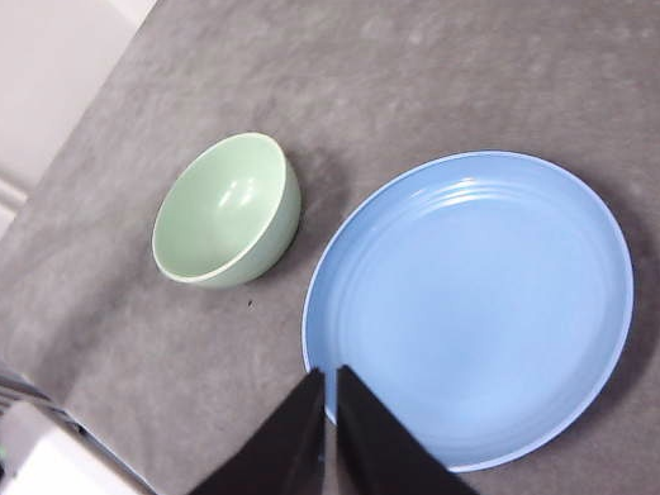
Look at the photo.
So how far away from us is the bowl seen at 227,212 in this picture? Answer in a sentence.

The distance from the camera to the bowl seen at 227,212 is 20.7 inches.

Range to the plate seen at 470,303? Answer in a sentence.

The camera is separated from the plate seen at 470,303 by 13.6 inches.

Tell me the distance from the viewpoint to the point at 326,366. Answer in a sentence.

Looking through the camera, the point at 326,366 is about 14.4 inches away.

Camera-to-point at 139,289 range? Answer in a sentence.

The range from the camera to the point at 139,289 is 21.4 inches.

The point at 131,160 vs the point at 615,243: how much deeper into the scene is the first? Answer in a sentence.

From the camera, the point at 131,160 is more distant than the point at 615,243 by 14.6 inches.

Estimate the depth separation of the point at 108,250 relative to the point at 196,339. Answer in a sentence.

The additional distance from the camera to the point at 108,250, beyond the point at 196,339, is 5.4 inches.

Can you estimate how far the point at 131,160 is from the point at 108,250? Answer in a sentence.

The segment joining the point at 108,250 and the point at 131,160 has a length of 4.8 inches.

For this image, determine the depth of the point at 356,67. Answer in a sentence.

Measured from the camera, the point at 356,67 is 20.5 inches away.

